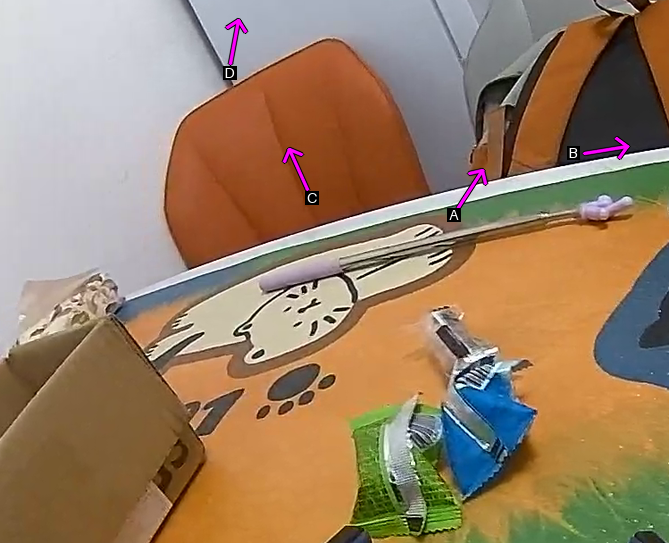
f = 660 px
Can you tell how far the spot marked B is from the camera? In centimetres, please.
62.2

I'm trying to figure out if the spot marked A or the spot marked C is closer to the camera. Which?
spot marked A

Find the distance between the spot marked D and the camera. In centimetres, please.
124.7

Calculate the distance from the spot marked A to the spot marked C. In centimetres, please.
48.1

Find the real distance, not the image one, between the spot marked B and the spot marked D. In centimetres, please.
87.4

